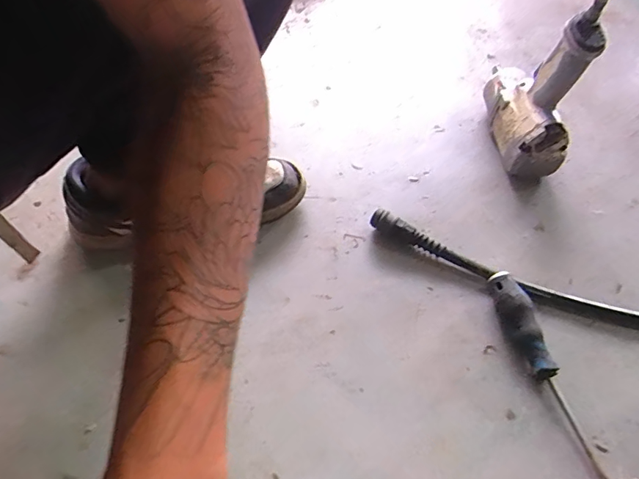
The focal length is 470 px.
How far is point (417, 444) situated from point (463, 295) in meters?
0.168

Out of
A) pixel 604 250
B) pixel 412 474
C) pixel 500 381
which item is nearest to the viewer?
pixel 412 474

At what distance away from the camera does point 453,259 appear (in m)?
0.531

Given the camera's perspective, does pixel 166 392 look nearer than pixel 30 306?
Yes

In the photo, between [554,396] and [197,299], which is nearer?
[197,299]

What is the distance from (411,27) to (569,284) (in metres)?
0.573

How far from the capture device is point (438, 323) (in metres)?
0.494

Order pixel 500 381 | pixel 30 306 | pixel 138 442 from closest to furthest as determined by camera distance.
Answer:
pixel 138 442 < pixel 500 381 < pixel 30 306

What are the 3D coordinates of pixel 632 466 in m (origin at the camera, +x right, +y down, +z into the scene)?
(0.280, 0.203, 0.413)

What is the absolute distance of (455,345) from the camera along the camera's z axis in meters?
0.480

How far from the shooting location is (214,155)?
23.5 cm

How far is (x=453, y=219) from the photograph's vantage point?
0.569 metres

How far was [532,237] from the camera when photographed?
21.99 inches

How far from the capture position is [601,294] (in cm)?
50.6

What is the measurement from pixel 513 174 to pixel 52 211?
59.4cm

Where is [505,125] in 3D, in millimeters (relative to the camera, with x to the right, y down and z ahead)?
(246, -151, 611)

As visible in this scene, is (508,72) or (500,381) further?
(508,72)

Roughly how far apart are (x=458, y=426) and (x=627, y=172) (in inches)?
17.41

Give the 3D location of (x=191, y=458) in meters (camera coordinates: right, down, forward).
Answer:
(-0.056, 0.096, 0.205)

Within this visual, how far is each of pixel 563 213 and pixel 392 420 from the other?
0.348 meters

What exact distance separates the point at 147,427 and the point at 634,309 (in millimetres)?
511

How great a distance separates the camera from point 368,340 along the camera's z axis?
486mm

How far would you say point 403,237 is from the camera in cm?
55.2
